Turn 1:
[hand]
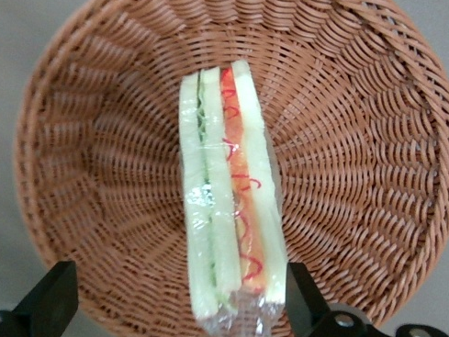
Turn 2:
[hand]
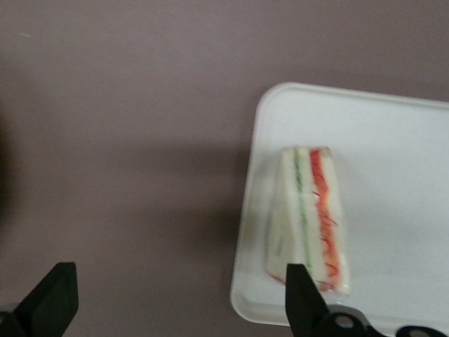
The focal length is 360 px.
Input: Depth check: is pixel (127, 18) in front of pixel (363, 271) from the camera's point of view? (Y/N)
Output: Y
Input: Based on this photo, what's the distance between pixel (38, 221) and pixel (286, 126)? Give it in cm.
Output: Roughly 28.7 centimeters
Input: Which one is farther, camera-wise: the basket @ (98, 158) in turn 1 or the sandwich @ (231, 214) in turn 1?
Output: The basket
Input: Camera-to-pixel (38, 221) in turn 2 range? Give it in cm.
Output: Roughly 38.2 centimeters
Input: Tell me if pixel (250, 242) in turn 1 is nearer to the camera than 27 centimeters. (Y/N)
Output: Y
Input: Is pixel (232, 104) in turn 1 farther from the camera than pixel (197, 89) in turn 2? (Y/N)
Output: N
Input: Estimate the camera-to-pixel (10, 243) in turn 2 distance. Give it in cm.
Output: Roughly 38.6 centimeters
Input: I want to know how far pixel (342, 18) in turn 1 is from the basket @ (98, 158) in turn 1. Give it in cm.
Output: Roughly 20.0 centimeters
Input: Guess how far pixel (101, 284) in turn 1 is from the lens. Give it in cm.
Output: Roughly 27.7 centimeters
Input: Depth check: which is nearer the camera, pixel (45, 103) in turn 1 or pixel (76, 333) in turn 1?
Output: Pixel (45, 103) in turn 1
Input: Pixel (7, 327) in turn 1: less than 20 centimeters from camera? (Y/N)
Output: Y
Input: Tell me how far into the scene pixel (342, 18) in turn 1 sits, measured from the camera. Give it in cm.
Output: Roughly 21.0 centimeters
